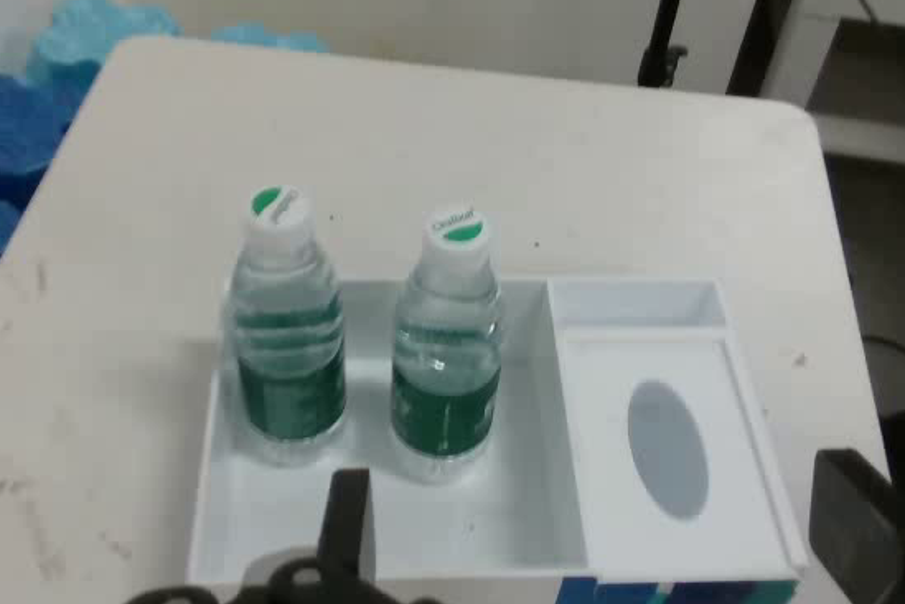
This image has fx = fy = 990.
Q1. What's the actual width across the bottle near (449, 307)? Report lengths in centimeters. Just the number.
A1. 5.4

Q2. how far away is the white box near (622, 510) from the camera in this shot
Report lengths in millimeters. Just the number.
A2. 503

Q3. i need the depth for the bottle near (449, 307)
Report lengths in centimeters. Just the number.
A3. 48.3

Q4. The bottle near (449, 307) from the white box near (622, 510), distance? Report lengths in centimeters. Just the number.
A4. 13.5

